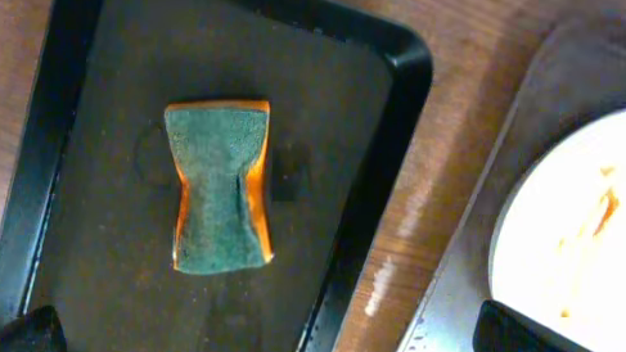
**In 3D, how far are the fingertips from the black tray at (x=375, y=167) (millimetres)? Answer in a sentence.**
Right now, the black tray at (x=375, y=167) is 175 mm from the gripper tips.

**Figure out whether the brown tray at (x=464, y=294) lies left or right of the hand. Answer in a sentence.**
Measured against the claw, the brown tray at (x=464, y=294) lies right.

**I'd like the distance from the camera to the brown tray at (x=464, y=294). Give it in millimetres. Answer in a sentence.**
The estimated depth of the brown tray at (x=464, y=294) from the camera is 275 mm.

